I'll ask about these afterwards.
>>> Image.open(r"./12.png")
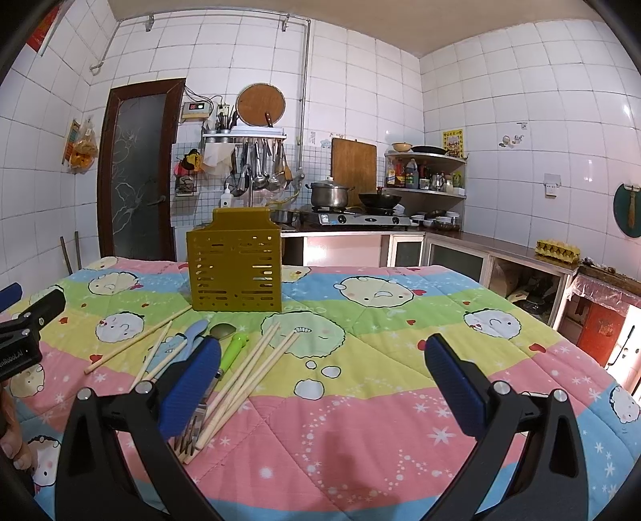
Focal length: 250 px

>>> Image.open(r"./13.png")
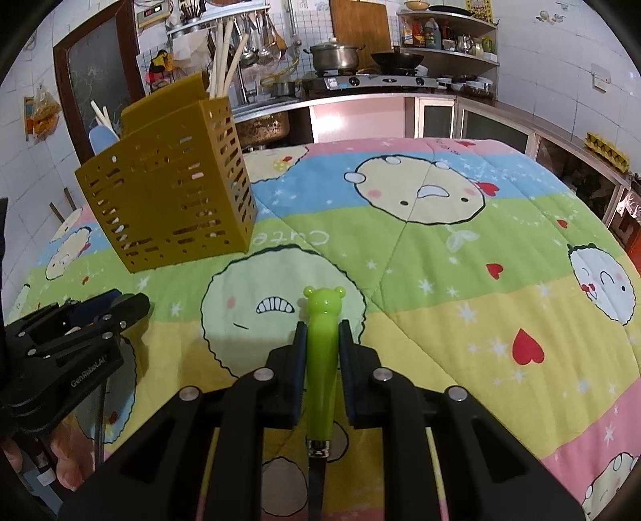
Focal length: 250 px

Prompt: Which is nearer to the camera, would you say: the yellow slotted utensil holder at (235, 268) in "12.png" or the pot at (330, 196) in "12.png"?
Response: The yellow slotted utensil holder is nearer.

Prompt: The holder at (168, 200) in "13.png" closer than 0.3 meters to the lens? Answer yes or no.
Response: Yes.

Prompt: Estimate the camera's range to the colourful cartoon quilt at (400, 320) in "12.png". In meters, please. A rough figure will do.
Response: Depth: 0.35 meters.

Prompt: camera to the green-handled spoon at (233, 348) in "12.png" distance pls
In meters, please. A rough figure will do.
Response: Depth: 0.27 meters.

